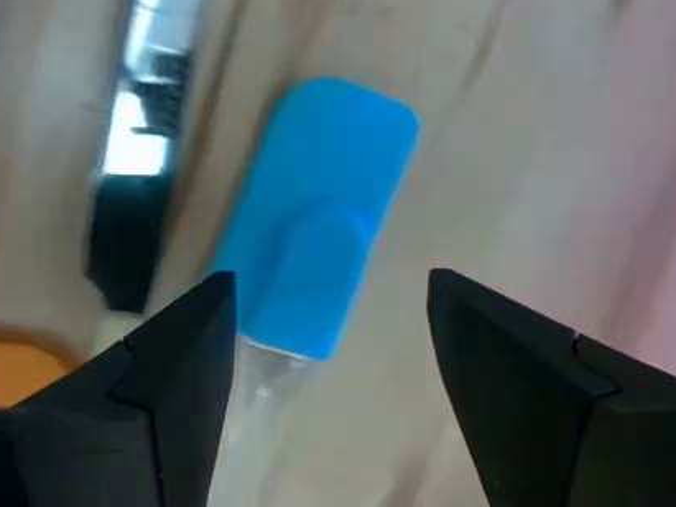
Name the horizontal side of the black-and-metal handle at <134, 196>, as seen in the picture, where the gripper is.
Right
To bring the black-and-metal handle at <134, 196> to the blue-handled utensil at <319, 219>, is the motion to the right or to the left in the image?
Right
Considering only up and down in the image, which one takes the gripper toward the black-and-metal handle at <134, 196>?
Up
